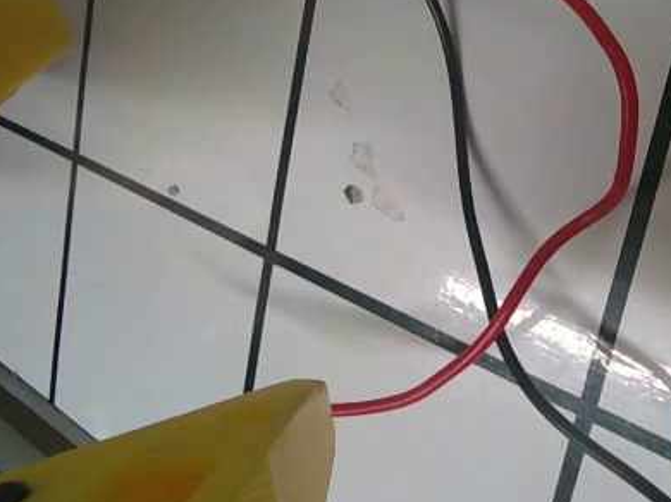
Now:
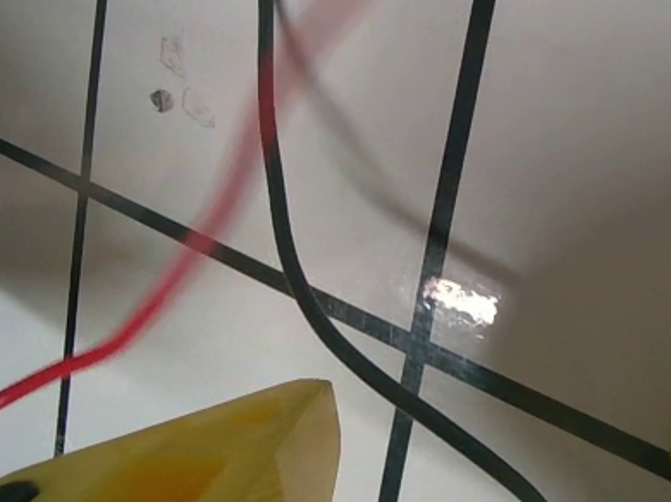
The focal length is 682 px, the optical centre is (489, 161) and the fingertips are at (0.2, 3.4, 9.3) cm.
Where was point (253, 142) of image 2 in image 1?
[441, 238]
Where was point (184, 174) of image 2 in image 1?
[373, 256]
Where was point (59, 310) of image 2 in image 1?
[240, 356]
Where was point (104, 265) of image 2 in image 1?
[288, 325]
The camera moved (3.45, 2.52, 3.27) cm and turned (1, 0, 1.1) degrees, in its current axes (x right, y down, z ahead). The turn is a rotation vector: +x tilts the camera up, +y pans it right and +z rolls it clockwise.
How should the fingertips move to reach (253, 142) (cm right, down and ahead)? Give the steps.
Match in image 1: (441, 238)
Lens distortion: small
Without the rotation = (441, 238) rotated by (-1, 0, -1.1) degrees = (443, 251)
Shift in x = 443 - 253 = 190 px
Pixels from centre = 443 - 489 = -46 px
Depth = (focal length · move right - pixels from centre · move ahead) / shift = (682 · 3.45 - (-46) · 3.27) / 190 = (2352.9 - (-150.42)) / 190 = 2503.32 / 190 = 13.2 cm
Right of the camera = (x - centre x) · depth / focal length = (253 - 489) · 13.2 / 682 = -4.6 cm
Down from the camera = (y - centre y) · depth / focal length = (142 - 161) · 13.2 / 682 = -0.4 cm
Offset = (right, down, depth) - fingertips = (-4.6, -0.4, 13.2) - (0.2, 3.4, 9.3) = (-4.8, -3.8, 3.9) cm
If I closed now, would that point be between the fingertips? no
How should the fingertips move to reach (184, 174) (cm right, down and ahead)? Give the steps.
Match in image 1: (373, 256)
Lens distortion: small
Without the rotation = (373, 256) rotated by (-1, 0, -1.1) degrees = (375, 270)
Shift in x = 375 - 184 = 191 px
Pixels from centre = 375 - 489 = -114 px
Depth = (focal length · move right - pixels from centre · move ahead) / shift = (682 · 3.45 - (-114) · 3.27) / 191 = (2352.9 - (-372.78)) / 191 = 2725.68 / 191 = 14.3 cm
Right of the camera = (x - centre x) · depth / focal length = (184 - 489) · 14.3 / 682 = -6.4 cm
Down from the camera = (y - centre y) · depth / focal length = (174 - 161) · 14.3 / 682 = 0.3 cm
Offset = (right, down, depth) - fingertips = (-6.4, 0.3, 14.3) - (0.2, 3.4, 9.3) = (-6.6, -3.1, 5.0) cm
If I closed now, would that point be between the fingertips? no
